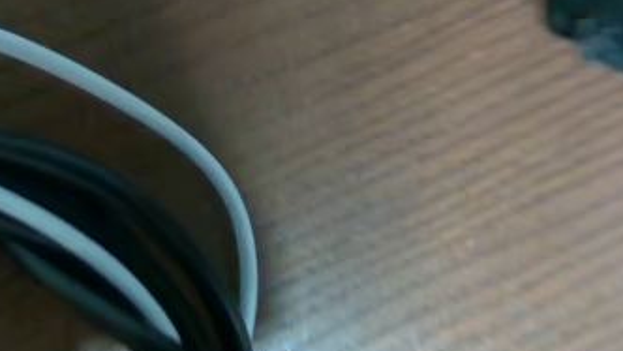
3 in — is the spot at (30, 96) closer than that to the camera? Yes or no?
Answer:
no
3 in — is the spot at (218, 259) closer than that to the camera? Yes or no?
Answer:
no
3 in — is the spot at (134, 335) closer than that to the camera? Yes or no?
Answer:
no
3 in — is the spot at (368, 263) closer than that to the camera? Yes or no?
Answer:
no
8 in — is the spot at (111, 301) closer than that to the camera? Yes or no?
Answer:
yes
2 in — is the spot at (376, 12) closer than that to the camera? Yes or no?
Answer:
no
